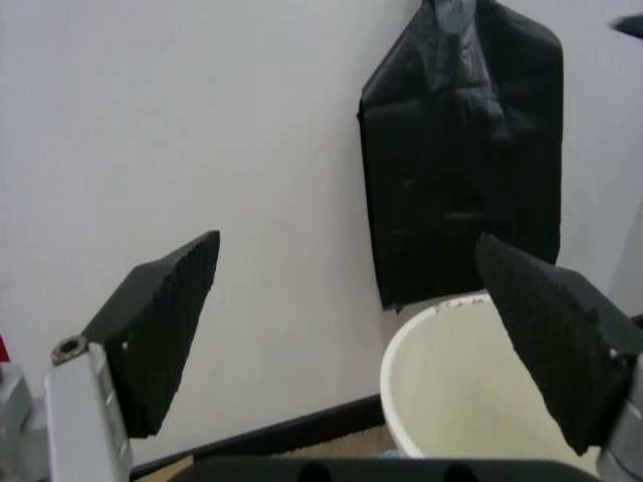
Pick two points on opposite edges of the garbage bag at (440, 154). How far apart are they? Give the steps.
True span ≈ 30.6 cm
Edge pixels: (363, 154), (561, 154)
Span in pixels = 561 − 363 = 198 px
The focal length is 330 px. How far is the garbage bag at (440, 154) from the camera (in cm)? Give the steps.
Depth = focal length × true span ÷ span in pixels = 330 × 30.6 ÷ 198 = 51.0 cm
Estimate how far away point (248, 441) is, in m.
0.615
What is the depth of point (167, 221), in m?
0.523
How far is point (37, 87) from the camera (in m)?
0.462
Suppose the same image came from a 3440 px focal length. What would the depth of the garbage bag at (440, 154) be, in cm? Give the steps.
Depth = focal length × true span ÷ span in pixels = 3440 × 30.6 ÷ 198 = 531.6 cm
